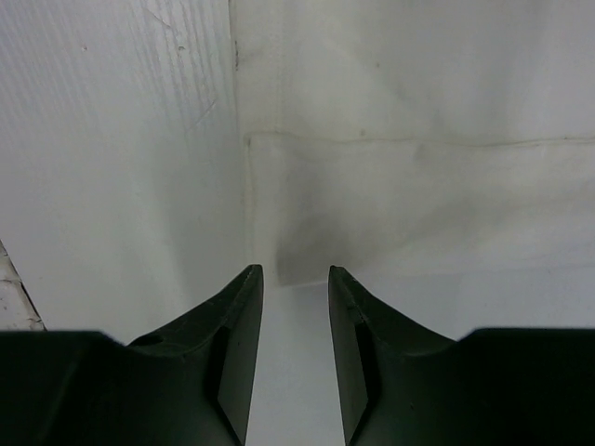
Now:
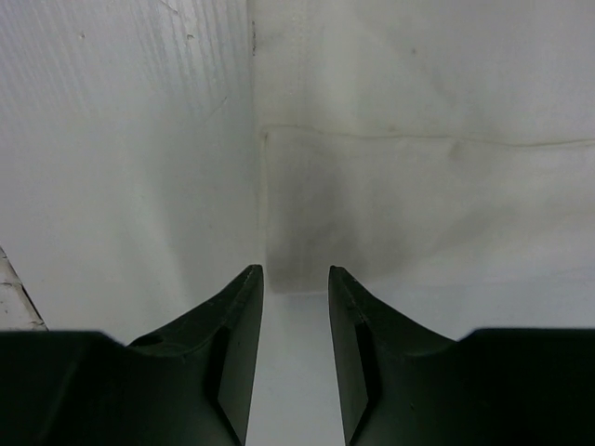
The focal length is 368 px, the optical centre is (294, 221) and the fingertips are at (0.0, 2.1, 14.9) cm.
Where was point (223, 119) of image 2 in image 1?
[211, 123]
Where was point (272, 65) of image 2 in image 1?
[253, 79]
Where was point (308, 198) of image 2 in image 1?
[290, 197]
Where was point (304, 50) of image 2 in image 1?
[281, 65]
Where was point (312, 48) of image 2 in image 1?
[289, 63]
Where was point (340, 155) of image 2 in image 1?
[317, 158]
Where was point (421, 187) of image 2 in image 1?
[391, 185]
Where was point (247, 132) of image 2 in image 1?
[233, 137]
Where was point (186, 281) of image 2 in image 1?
[183, 278]
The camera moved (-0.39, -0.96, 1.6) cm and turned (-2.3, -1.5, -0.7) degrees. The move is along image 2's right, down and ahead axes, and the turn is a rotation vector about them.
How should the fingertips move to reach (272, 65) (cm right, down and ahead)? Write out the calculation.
Match in image 1: (253, 79)
Lens distortion: small
Without the rotation = (253, 79) rotated by (2.3, 1.5, 0.7) degrees = (264, 62)
Parallax in x = 264 − 272 = -8 px, too small to triangulate
Depth ≈ 14.5 cm
Right of the camera = (x − centre x) × depth / focal length = (272 − 294) × 14.5 / 368 = -0.9 cm
Down from the camera = (y − centre y) × depth / focal length = (65 − 221) × 14.5 / 368 = -6.1 cm
Offset = (right, down, depth) − fingertips = (-0.9, -6.1, 14.5) − (0.0, 2.1, 14.9) = (-0.9, -8.2, -0.4) cm
Between the fingers? no
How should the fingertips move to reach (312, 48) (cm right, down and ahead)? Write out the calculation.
Match in image 1: (289, 63)
Lens distortion: small, but the shift is too small to rely on once the turn is undone
Depth ≈ 14.2 cm
Right of the camera = (x − centre x) × depth / focal length = (312 − 294) × 14.2 / 368 = 0.7 cm
Down from the camera = (y − centre y) × depth / focal length = (48 − 221) × 14.2 / 368 = -6.7 cm
Offset = (right, down, depth) − fingertips = (0.7, -6.7, 14.2) − (0.0, 2.1, 14.9) = (0.7, -8.8, -0.7) cm
Between the fingers? no
